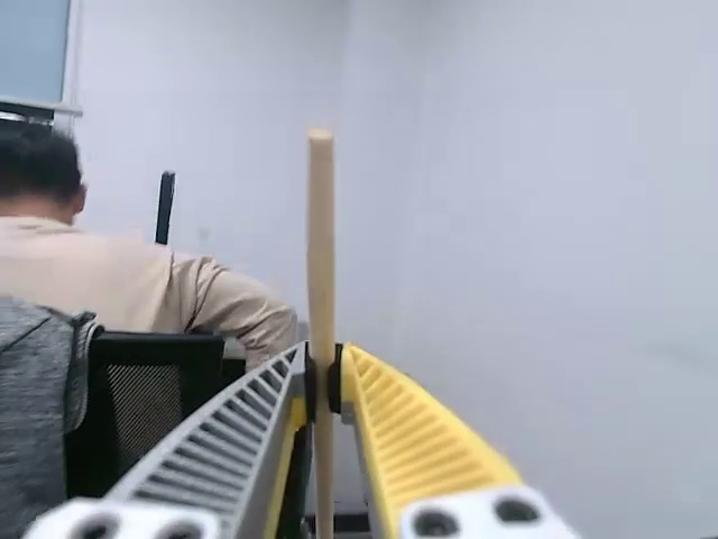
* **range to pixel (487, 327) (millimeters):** 1236
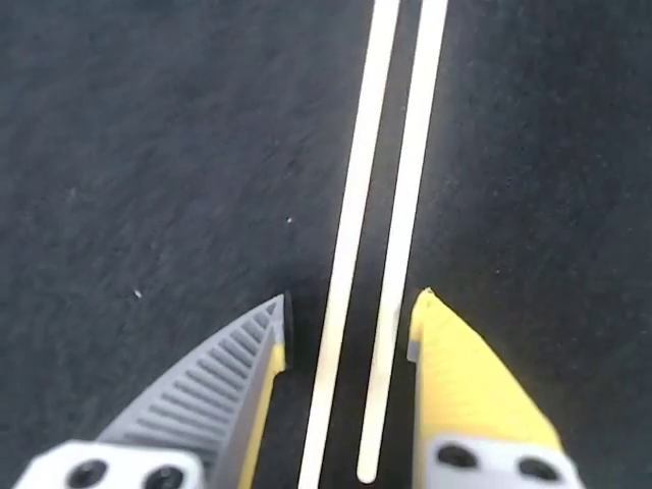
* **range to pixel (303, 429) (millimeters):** 135
